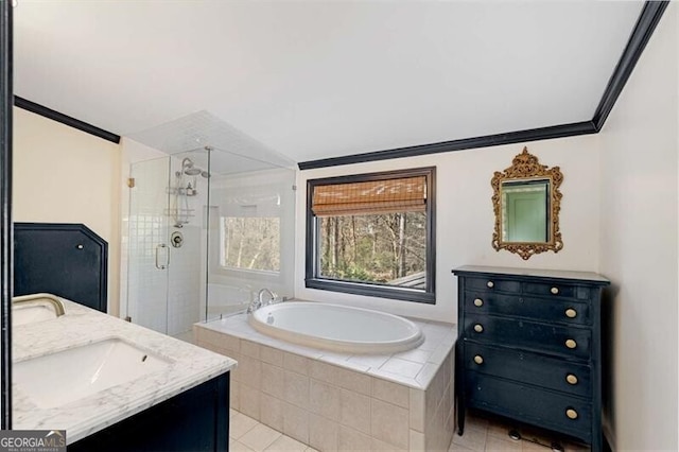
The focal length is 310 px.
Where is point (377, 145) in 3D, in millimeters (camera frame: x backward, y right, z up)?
(-2936, 355, 755)

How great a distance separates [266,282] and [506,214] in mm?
2465

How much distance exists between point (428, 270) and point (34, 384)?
101 inches

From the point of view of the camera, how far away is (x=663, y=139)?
1.19 m

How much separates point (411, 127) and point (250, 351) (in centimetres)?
212

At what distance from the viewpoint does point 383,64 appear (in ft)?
5.86

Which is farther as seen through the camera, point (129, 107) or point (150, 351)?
point (129, 107)

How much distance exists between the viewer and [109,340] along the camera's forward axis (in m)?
1.38

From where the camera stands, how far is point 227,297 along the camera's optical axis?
3291mm

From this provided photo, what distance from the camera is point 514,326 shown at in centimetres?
198

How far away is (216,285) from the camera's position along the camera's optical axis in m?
3.42

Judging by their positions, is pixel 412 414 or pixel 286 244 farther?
pixel 286 244

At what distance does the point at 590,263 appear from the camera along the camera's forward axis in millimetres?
2188

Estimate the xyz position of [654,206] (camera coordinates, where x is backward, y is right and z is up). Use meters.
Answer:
(-1.28, 1.29, 0.08)

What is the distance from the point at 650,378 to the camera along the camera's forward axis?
1309 mm

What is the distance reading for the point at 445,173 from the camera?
9.04 ft

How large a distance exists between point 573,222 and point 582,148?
53cm

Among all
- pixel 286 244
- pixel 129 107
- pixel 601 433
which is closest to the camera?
pixel 601 433

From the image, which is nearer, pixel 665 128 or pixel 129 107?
pixel 665 128

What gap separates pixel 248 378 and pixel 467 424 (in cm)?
161

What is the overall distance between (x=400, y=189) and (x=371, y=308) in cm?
121

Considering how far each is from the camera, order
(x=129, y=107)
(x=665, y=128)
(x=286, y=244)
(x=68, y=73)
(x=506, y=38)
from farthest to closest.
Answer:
(x=286, y=244) > (x=129, y=107) > (x=68, y=73) > (x=506, y=38) > (x=665, y=128)

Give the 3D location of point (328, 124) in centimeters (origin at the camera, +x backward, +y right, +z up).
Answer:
(-263, -9, 86)
